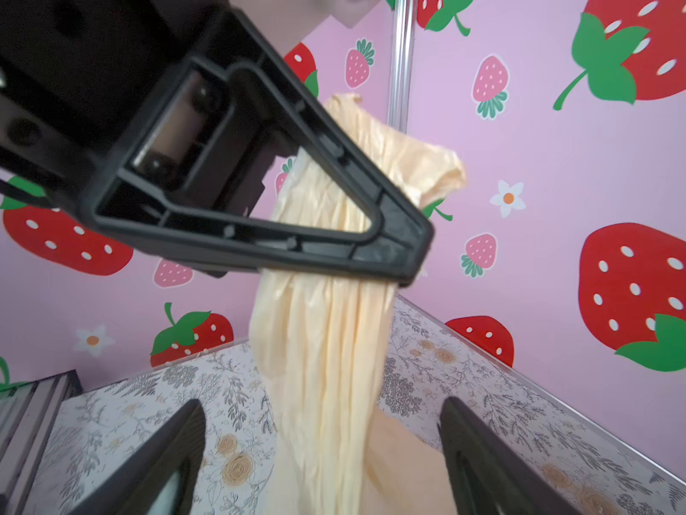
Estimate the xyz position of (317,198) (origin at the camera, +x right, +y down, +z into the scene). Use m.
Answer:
(-0.007, -0.015, 0.078)

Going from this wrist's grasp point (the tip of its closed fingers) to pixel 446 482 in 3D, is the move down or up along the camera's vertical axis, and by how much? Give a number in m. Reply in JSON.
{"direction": "down", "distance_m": 0.066}

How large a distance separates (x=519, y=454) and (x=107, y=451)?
1.861 feet

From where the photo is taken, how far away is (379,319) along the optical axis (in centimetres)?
7.4

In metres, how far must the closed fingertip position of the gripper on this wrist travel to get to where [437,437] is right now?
0.412

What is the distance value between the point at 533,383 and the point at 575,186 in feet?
1.057

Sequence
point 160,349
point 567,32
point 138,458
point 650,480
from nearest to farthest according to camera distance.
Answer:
point 138,458, point 650,480, point 567,32, point 160,349

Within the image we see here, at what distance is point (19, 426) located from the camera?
0.407 m

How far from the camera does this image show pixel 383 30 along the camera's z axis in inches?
24.73

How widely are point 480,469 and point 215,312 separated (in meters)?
0.633

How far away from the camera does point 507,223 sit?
21.73 inches

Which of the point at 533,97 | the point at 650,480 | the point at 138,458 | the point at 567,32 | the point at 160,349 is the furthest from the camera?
the point at 160,349

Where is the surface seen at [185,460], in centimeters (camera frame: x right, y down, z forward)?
(-4.5, 5.4, 8.0)

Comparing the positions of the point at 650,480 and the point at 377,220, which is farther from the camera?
the point at 650,480

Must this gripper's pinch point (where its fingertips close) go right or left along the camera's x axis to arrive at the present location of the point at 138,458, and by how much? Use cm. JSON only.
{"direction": "left", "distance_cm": 4.1}

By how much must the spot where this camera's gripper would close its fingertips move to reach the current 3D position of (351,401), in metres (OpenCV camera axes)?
(0.010, -0.013, -0.018)

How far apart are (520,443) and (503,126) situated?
1.556ft

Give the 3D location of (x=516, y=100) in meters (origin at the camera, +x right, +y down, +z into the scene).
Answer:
(0.290, -0.248, 0.500)

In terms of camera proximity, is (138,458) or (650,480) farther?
(650,480)

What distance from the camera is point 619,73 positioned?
0.396 meters

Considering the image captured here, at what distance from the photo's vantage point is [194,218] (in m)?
0.067

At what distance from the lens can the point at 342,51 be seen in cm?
59.6

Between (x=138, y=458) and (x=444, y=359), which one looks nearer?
(x=138, y=458)

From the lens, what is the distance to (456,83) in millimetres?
583

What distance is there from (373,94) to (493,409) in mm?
630

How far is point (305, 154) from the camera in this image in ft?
0.272
